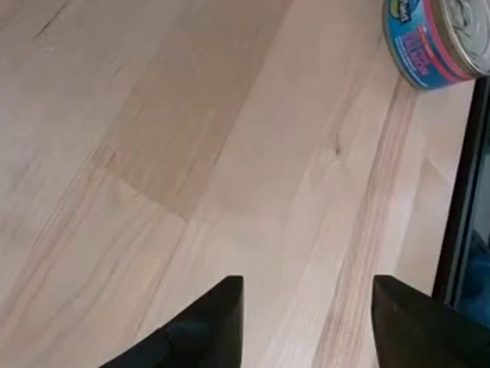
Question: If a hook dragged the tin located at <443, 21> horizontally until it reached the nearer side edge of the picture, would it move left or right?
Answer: Right.

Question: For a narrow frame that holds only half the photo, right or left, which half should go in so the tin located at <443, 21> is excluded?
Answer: Left.

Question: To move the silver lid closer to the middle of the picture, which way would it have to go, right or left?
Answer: Left.

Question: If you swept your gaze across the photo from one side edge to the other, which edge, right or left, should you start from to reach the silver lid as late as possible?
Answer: Left.

